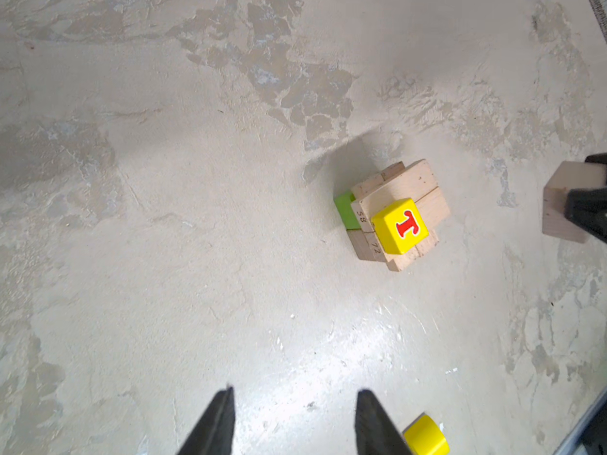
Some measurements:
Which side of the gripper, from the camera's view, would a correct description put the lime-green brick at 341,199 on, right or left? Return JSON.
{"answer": "right"}

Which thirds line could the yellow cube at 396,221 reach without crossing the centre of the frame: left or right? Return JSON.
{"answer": "right"}

